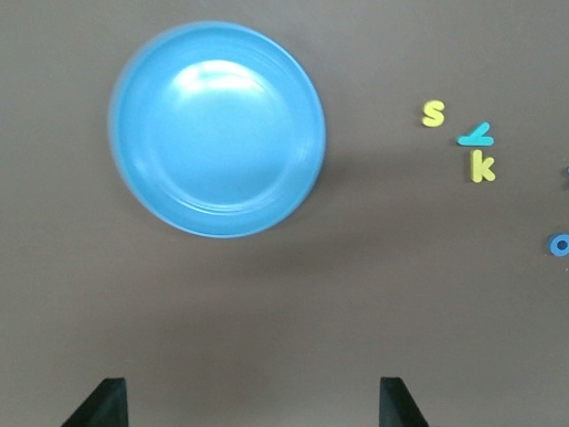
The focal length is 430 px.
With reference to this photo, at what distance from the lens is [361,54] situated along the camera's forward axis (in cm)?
40.5

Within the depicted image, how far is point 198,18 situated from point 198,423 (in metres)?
0.453

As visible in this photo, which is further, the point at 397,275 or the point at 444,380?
the point at 444,380

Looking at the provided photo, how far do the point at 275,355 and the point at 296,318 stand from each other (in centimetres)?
5.4

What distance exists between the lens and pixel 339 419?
1.685 feet

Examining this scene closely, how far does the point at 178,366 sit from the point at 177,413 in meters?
0.067

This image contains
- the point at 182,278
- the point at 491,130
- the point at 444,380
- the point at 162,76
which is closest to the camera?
the point at 162,76

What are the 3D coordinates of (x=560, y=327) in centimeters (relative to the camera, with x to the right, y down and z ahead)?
(31.5, 13.0, 48.3)

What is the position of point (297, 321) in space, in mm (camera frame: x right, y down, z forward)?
(15, 122, 478)

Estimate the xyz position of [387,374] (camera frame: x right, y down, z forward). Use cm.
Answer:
(12.1, 19.0, 49.7)

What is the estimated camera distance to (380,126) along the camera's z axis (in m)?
0.422

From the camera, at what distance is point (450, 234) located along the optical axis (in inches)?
17.80

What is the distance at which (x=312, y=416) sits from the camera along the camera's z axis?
0.512 m

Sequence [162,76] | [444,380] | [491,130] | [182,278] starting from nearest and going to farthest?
[162,76] < [491,130] < [182,278] < [444,380]

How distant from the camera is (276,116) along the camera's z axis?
1.345 feet

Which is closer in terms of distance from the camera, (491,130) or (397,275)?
(491,130)

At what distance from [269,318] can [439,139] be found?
0.261m

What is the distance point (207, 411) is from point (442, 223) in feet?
1.152

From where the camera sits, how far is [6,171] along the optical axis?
0.431m

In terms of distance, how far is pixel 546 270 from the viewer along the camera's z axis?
1.523 feet

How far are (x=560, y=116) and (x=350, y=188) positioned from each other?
21.6 centimetres

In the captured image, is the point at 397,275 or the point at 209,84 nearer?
the point at 209,84

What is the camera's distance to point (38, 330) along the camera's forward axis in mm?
479
